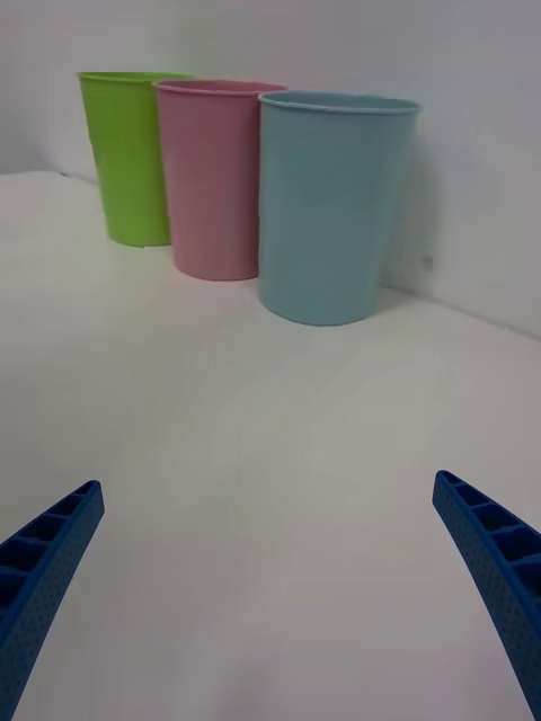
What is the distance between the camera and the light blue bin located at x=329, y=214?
440 millimeters
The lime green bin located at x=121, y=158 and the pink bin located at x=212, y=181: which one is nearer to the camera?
The pink bin
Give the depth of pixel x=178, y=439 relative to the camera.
357 millimeters
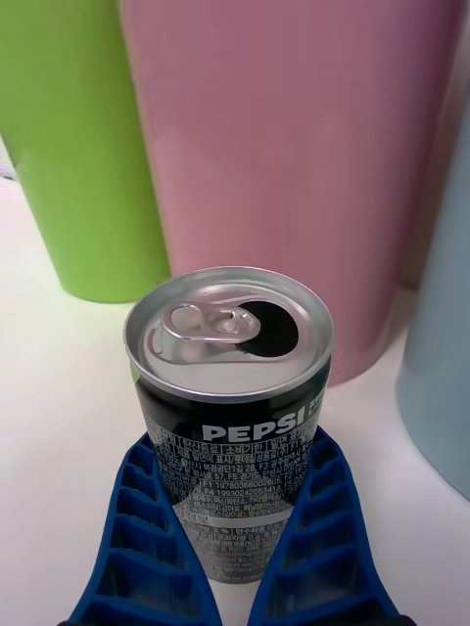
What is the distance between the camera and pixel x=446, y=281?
153 millimeters
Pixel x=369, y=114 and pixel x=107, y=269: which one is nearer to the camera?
Pixel x=369, y=114
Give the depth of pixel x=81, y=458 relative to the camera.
207 millimeters
